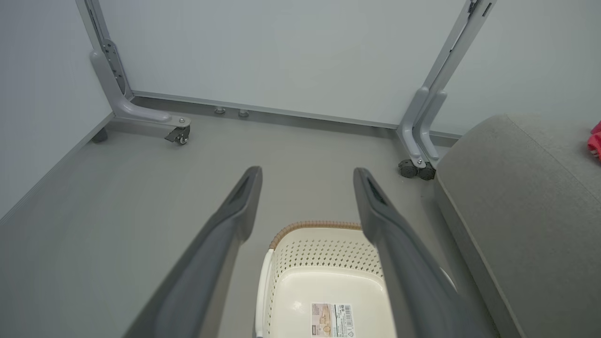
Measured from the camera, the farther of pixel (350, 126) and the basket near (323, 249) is pixel (350, 126).
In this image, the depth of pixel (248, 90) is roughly 81 centimetres.
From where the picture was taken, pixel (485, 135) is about 54 centimetres away.
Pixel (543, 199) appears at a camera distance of 39 centimetres.
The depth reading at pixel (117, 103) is 67 centimetres.
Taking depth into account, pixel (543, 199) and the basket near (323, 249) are 42 centimetres apart.
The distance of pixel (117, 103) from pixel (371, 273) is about 87 centimetres.
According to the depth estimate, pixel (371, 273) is 54 centimetres from the camera.
